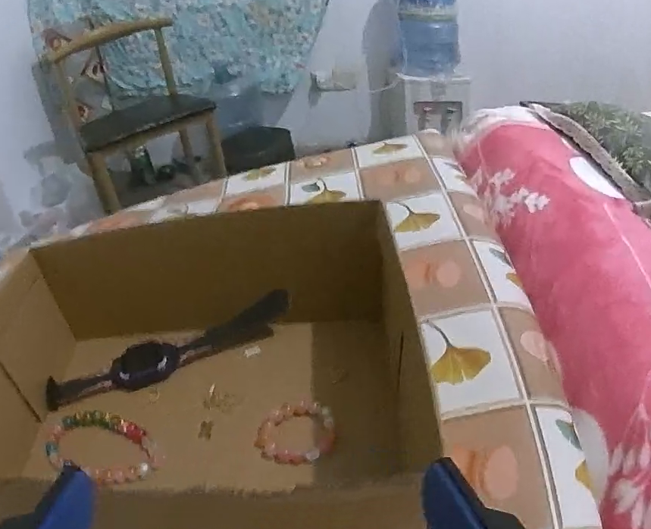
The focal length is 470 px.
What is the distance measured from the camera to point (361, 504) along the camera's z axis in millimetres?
168

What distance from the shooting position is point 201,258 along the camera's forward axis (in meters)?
0.357

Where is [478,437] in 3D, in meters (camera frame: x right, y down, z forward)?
(0.104, 0.109, 0.280)

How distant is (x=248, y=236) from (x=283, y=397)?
0.401ft

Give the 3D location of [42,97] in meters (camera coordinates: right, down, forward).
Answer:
(-1.140, -0.767, 1.623)

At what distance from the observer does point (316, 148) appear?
6.405ft

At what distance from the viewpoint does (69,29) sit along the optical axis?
55.25 inches

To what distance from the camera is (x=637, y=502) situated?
22.9 centimetres

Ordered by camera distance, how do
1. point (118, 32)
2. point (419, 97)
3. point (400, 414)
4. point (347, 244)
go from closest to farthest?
1. point (400, 414)
2. point (347, 244)
3. point (118, 32)
4. point (419, 97)

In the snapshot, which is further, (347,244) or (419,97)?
(419,97)

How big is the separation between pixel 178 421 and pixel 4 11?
6.189 feet

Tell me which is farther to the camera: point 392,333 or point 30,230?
point 30,230

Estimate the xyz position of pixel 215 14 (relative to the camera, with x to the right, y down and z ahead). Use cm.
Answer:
(-38.1, -100.0, 160.6)

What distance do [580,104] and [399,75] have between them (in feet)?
3.681

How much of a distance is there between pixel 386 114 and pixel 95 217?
1198mm

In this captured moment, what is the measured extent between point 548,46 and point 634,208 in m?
1.600

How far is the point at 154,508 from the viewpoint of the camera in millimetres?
172

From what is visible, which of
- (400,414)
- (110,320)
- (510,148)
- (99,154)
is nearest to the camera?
(400,414)

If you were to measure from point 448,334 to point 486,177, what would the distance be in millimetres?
308

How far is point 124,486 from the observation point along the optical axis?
0.268 metres

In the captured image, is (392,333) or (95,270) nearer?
(392,333)

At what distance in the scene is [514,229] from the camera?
49.0cm

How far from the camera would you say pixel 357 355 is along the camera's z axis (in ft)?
1.171
